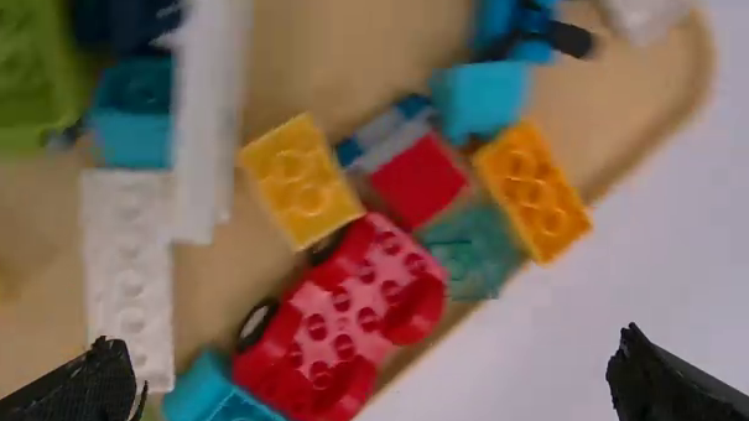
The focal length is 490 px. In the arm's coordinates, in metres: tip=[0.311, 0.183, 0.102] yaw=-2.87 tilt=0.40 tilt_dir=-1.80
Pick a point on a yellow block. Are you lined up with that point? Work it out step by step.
Yellow block: at (301, 180)
Spot straight below the gripper: (314, 247)
Gap right in the image: about -0.005 m
Gap up in the image: about 0.028 m
Image right, in the arm's axes = (cos(yaw), sin(yaw)) = (cos(-2.87), sin(-2.87)) = (-0.963, -0.268)
Image up, in the arm's axes = (-sin(yaw), cos(yaw)) = (0.268, -0.963)
Move = gap right * image right + gap up * image up = -0.005 * (-0.963, -0.268) + 0.028 * (0.268, -0.963) = (0.012, -0.026) m
Goal = tip + move = (0.311, 0.183) + (0.012, -0.026) = (0.323, 0.157) m
Distance to move = sqrt(0.012^2 + (-0.026)^2) = 0.029 m
Lined up (within 0.02 m)? 0.029 >= 0.02, so no
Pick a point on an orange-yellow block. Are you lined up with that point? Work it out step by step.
Orange-yellow block: at (534, 191)
Spot straight below the gripper: (314, 247)
Gap right in the image: about 0.101 m
Gap up in the image: about 0.021 m
Image right, in the arm's axes = (cos(yaw), sin(yaw)) = (cos(-2.87), sin(-2.87)) = (-0.963, -0.268)
Image up, in the arm's axes = (-sin(yaw), cos(yaw)) = (0.268, -0.963)
Move = gap right * image right + gap up * image up = 0.101 * (-0.963, -0.268) + 0.021 * (0.268, -0.963) = (-0.092, -0.047) m
Goal = tip + move = (0.311, 0.183) + (-0.092, -0.047) = (0.219, 0.136) m
Distance to move = sqrt((-0.092)^2 + (-0.047)^2) = 0.103 m
Lined up (within 0.02 m)? 0.103 >= 0.02, so no
